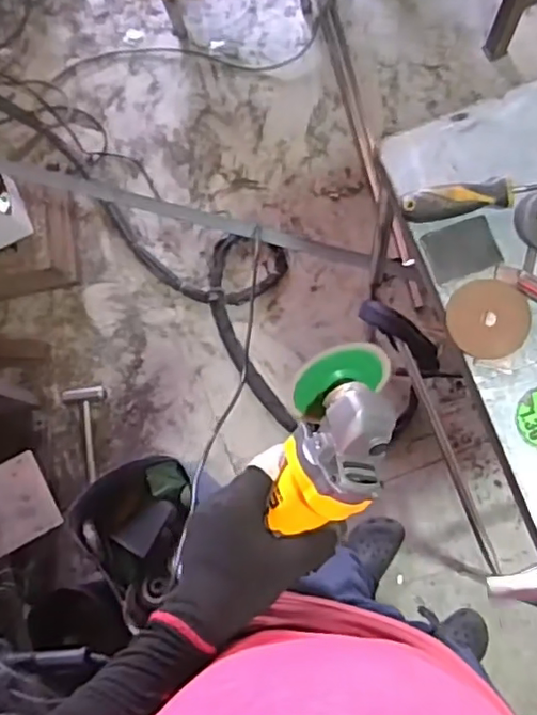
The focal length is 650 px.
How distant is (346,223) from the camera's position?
1.650 m

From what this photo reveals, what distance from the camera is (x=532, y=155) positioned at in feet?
2.305

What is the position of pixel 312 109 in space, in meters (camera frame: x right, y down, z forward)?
(0.123, -0.635, 1.751)

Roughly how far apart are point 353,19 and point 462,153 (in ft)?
3.991

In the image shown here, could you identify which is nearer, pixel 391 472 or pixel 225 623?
pixel 225 623

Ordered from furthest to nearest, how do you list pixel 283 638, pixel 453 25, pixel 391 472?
1. pixel 453 25
2. pixel 391 472
3. pixel 283 638

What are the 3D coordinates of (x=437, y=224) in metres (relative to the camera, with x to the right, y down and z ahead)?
(0.181, -0.138, 0.690)

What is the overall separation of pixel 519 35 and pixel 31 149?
4.357 feet

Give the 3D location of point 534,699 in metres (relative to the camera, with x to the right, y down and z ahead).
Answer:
(0.590, 0.760, 1.331)

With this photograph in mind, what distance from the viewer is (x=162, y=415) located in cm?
162.1

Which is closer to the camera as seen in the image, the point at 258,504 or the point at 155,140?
the point at 258,504

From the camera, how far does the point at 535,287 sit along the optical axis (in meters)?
0.648

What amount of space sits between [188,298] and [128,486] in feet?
1.674

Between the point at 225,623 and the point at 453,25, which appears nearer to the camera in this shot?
the point at 225,623

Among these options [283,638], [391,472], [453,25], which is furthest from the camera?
[453,25]

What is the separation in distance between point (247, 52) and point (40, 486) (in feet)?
4.199

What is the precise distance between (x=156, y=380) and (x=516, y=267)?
44.72 inches

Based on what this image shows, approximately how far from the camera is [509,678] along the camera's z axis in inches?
52.84

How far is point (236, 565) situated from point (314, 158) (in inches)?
54.88

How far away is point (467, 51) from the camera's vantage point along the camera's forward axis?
1728 mm

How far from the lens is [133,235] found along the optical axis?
1761 mm

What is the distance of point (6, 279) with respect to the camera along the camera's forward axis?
167.5cm

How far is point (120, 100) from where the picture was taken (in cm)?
185.0
